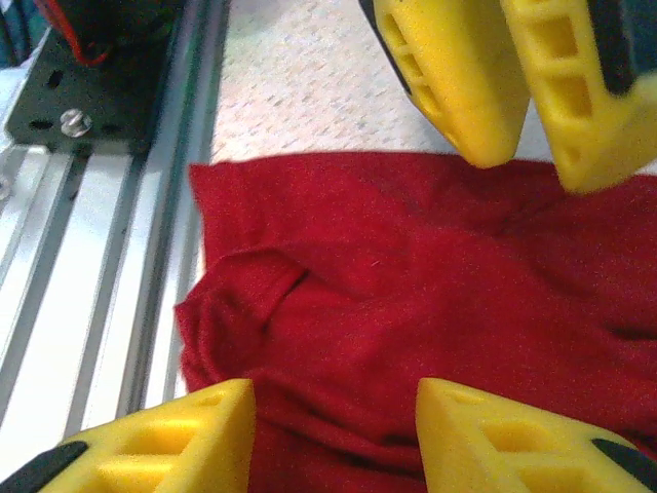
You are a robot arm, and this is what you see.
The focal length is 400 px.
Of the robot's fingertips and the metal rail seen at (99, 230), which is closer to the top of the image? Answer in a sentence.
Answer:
The metal rail seen at (99, 230) is nearer the top of the image than the robot's fingertips.
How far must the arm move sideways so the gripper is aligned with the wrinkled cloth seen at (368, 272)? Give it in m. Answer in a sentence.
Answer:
The left/right displacement of the wrinkled cloth seen at (368, 272) relative to the tool tip is 0.014 m to the right.
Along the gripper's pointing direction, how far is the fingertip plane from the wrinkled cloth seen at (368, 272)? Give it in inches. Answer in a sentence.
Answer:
The forward offset of the wrinkled cloth seen at (368, 272) from the gripper's fingertips along the gripper's axis is 3.1 in.
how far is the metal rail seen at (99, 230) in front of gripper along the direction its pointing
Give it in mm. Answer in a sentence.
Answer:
For the fingertips to be even with the metal rail seen at (99, 230), the arm must advance 108 mm.
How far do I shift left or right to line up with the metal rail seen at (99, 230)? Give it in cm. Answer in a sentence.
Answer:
The left/right gap between the gripper fingers and the metal rail seen at (99, 230) measures 11.3 cm to the left.
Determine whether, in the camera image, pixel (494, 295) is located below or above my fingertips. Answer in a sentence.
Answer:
In the camera image, pixel (494, 295) is above the fingertips.
